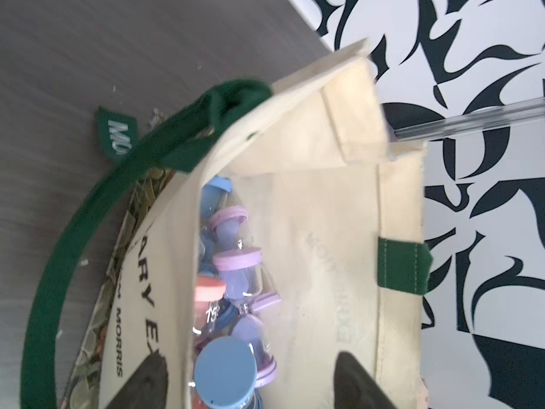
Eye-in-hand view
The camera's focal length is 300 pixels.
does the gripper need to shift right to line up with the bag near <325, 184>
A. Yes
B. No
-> A
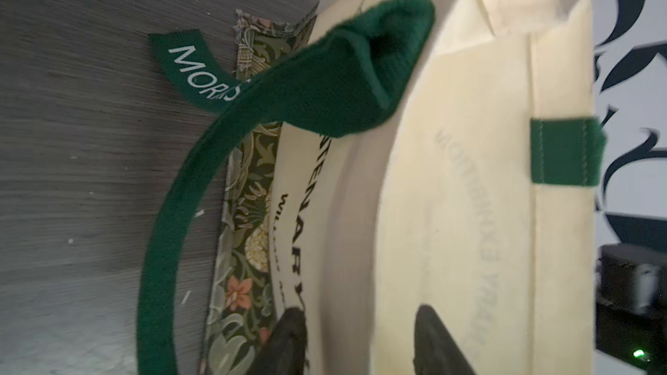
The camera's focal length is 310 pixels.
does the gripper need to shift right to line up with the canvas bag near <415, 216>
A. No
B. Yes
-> B
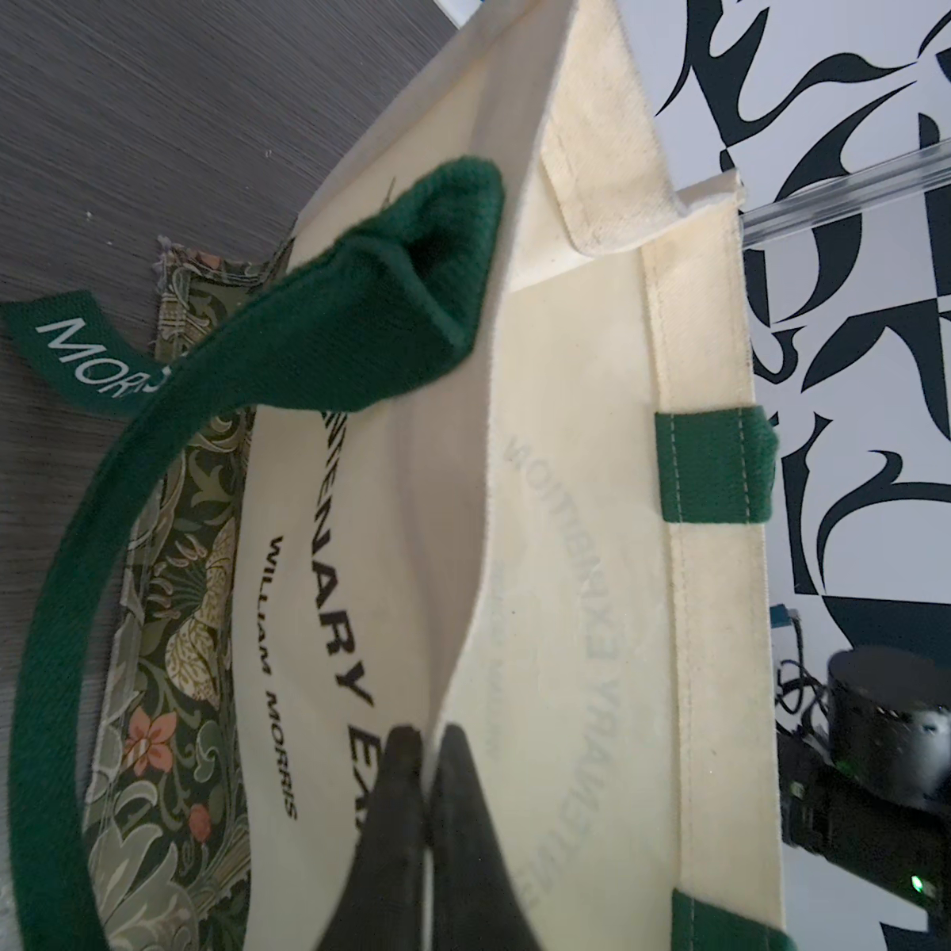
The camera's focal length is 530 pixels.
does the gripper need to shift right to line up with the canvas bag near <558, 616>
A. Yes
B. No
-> A
